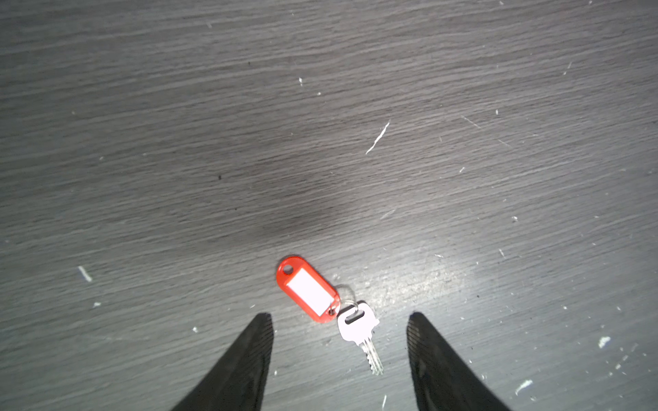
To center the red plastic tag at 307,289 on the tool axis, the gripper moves 17 millimetres to the left and 28 millimetres down.
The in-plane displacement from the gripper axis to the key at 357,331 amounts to 15 millimetres to the right and 59 millimetres down.
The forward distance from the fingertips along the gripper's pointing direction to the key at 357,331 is 40 millimetres.
